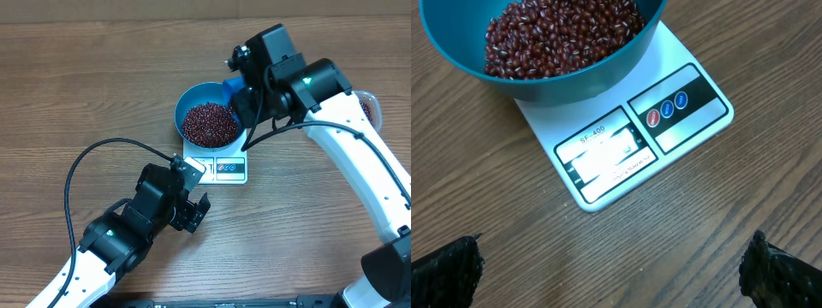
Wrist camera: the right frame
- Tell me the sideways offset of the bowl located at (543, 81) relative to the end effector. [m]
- left by 0.04 m
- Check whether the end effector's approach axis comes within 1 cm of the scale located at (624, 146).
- no
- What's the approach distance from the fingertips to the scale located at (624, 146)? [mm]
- 138 mm
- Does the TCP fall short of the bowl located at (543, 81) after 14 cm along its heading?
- no
